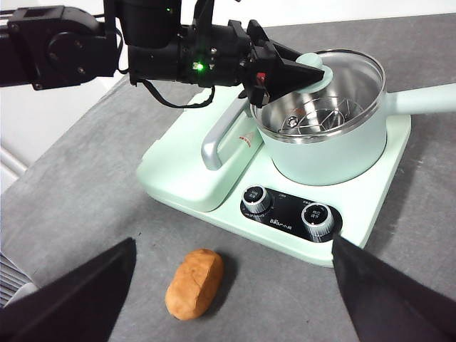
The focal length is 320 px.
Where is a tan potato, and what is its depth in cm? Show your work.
Location: (195, 283)
Endpoints: (175, 275), (214, 294)
Span in pixels = sqrt((214 - 175)**2 + (294 - 275)**2) = 43 px
True span ~ 5.6 cm
Depth = focal length * true span / span in pixels = 320 * 5.6 / 43 = 41.7 cm
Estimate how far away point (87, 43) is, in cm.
27.9
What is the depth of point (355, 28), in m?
0.691
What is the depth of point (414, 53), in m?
0.574
